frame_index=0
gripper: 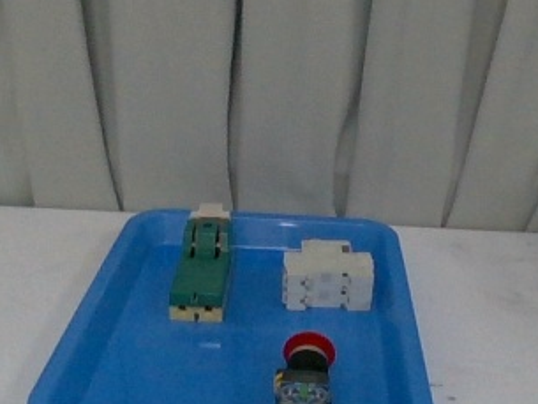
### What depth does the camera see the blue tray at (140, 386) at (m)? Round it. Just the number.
0.51

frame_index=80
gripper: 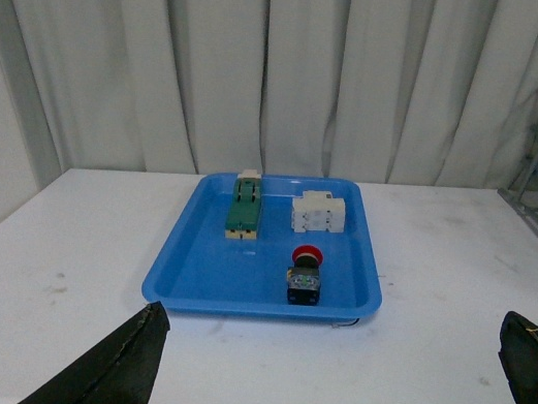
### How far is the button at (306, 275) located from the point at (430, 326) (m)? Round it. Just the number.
0.15

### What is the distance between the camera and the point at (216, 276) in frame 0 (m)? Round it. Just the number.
0.59

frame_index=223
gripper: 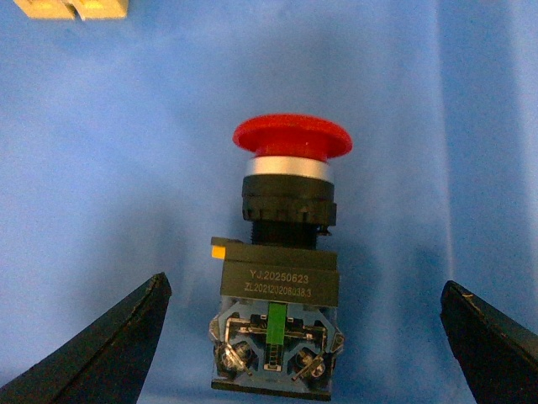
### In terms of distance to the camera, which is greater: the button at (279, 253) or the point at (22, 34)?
point at (22, 34)

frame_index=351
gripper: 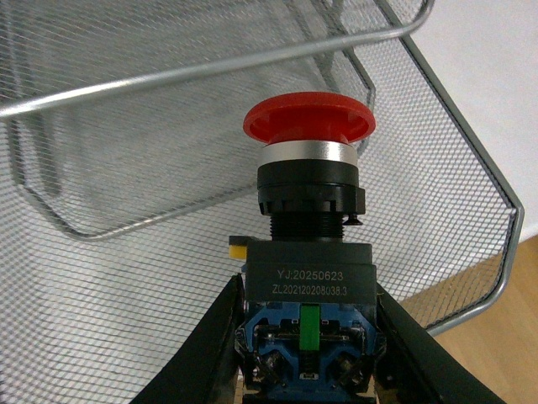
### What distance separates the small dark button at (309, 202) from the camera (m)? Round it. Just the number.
0.08

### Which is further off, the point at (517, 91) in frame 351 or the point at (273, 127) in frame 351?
point at (517, 91) in frame 351

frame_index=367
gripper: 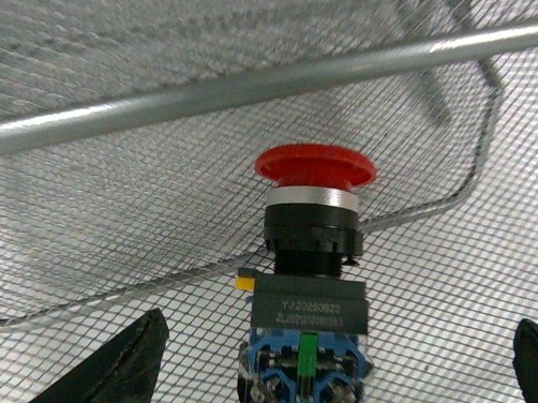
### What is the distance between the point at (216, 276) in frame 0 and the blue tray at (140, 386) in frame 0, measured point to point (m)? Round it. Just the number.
0.12

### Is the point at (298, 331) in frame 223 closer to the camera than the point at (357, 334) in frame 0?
Yes

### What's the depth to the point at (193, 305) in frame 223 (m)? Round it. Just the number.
0.12

